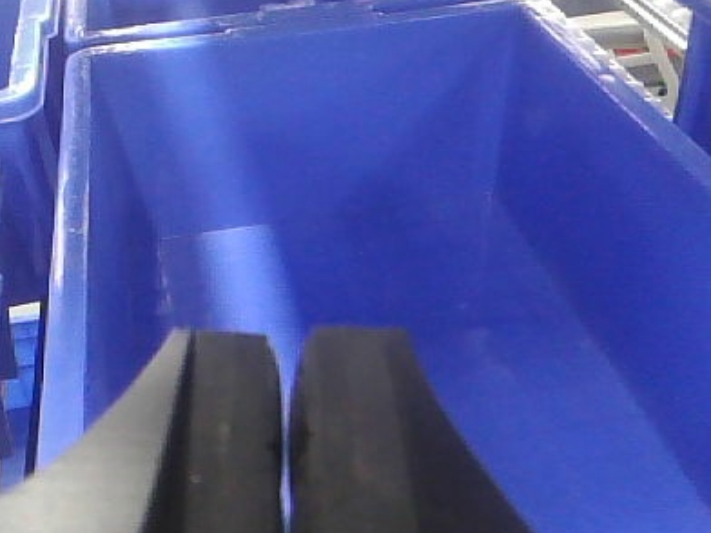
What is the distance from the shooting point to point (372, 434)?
0.308ft

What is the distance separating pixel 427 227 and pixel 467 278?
6.7 cm

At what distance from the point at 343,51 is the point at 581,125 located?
176 millimetres

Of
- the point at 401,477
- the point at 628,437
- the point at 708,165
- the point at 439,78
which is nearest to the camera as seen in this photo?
the point at 401,477

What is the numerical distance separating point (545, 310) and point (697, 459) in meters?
0.15

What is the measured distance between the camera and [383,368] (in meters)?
0.11

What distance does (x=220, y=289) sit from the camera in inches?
26.40

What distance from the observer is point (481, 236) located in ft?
2.38

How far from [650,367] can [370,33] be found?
294 mm

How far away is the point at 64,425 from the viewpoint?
0.35 metres

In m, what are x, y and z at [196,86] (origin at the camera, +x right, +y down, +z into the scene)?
(-0.116, -0.132, 0.642)

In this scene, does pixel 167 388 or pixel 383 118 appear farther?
pixel 383 118

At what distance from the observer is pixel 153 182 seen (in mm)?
677

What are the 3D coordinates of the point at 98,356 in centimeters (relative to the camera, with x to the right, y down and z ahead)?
(-11.9, 4.2, 41.2)

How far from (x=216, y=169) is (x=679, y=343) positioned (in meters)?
0.34

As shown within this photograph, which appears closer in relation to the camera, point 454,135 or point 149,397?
point 149,397

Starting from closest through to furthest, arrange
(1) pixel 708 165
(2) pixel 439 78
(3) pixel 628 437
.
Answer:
(1) pixel 708 165 → (3) pixel 628 437 → (2) pixel 439 78

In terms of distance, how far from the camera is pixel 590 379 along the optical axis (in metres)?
0.60

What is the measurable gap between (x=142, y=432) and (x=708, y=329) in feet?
1.51

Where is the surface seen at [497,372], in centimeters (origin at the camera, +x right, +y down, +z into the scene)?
(9.1, 6.8, 60.8)

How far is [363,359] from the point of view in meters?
0.11

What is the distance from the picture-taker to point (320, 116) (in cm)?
68.1
